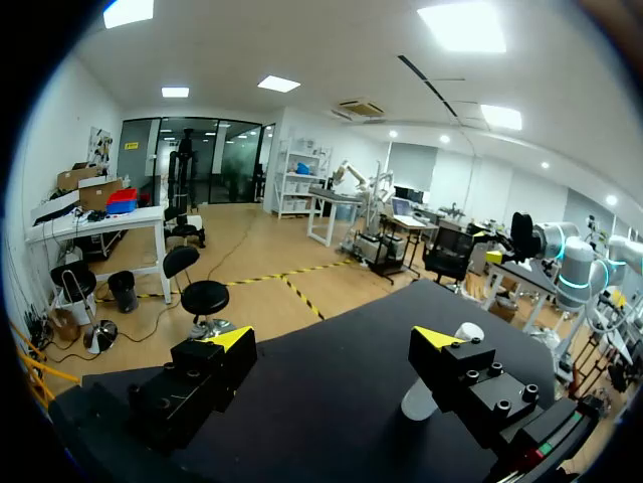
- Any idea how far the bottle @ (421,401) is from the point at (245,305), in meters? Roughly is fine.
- roughly 1.58 m
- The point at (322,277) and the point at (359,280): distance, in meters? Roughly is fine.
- roughly 0.40 m
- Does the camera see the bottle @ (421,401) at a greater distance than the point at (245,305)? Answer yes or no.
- no
